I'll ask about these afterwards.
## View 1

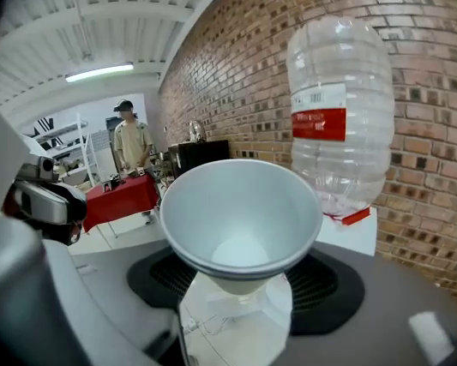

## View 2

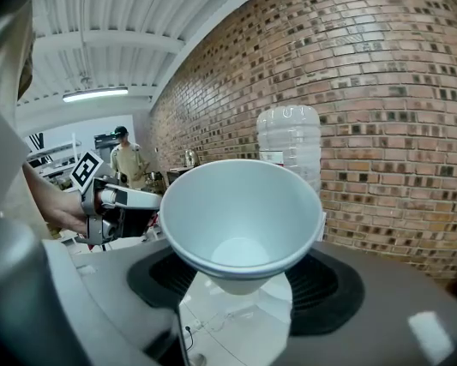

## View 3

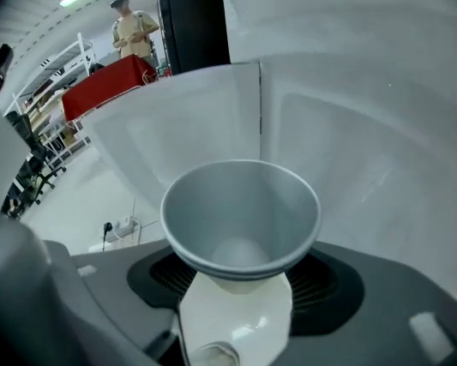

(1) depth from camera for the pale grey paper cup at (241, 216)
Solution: 8.8 centimetres
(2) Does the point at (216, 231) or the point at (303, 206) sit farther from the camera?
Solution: The point at (216, 231)
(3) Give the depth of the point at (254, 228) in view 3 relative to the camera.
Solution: 8.9 centimetres
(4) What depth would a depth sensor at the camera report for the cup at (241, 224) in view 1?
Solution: 8.9 centimetres
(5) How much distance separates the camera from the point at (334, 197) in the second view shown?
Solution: 59.2 centimetres
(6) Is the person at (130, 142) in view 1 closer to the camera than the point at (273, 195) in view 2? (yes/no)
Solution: No
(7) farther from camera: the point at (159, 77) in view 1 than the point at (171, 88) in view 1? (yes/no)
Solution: Yes
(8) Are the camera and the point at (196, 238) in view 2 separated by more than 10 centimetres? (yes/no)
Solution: No
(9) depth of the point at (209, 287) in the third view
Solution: 30.9 centimetres
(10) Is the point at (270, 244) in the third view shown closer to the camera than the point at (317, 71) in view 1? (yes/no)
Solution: Yes
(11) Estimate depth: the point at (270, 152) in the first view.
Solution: 74.0 centimetres
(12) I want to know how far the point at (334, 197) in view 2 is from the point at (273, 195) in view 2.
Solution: 77.3 centimetres
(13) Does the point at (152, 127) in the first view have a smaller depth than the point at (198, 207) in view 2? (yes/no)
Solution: No
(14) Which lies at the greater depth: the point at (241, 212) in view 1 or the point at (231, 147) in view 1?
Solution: The point at (231, 147) in view 1
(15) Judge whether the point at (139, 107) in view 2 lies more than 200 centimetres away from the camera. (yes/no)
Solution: Yes
